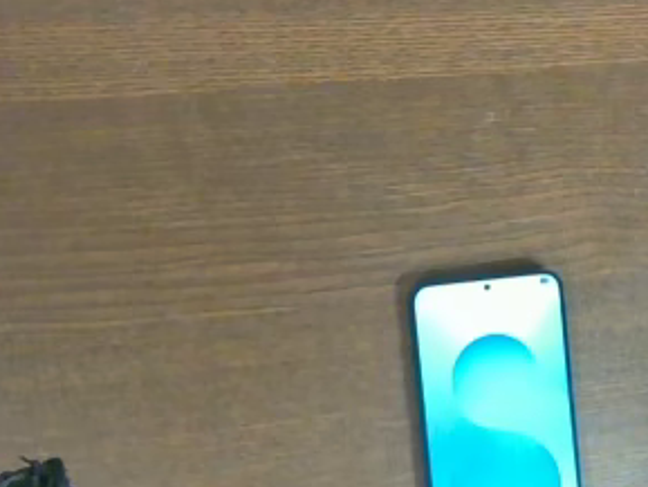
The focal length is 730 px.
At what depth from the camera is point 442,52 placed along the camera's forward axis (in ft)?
1.175

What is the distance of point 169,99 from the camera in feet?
1.157

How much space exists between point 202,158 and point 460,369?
0.157m

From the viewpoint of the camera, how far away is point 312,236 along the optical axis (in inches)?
13.90

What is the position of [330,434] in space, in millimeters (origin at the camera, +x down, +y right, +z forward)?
(91, 4, 350)

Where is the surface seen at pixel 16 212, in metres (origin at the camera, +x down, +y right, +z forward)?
(-0.014, -0.136, 0.348)

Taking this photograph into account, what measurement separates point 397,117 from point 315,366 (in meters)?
0.127

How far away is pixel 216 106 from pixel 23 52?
8.8cm

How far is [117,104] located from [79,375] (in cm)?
12.5

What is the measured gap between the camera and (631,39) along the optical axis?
36.2 cm

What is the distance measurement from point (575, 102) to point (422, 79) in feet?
0.262

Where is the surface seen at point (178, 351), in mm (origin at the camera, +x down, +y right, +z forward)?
(50, -66, 349)

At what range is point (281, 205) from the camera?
0.353 metres

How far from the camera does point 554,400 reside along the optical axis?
345 millimetres

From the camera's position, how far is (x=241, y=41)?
1.163 feet

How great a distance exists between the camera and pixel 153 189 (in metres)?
0.351

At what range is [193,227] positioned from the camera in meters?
0.351

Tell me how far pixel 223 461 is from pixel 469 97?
0.211 m
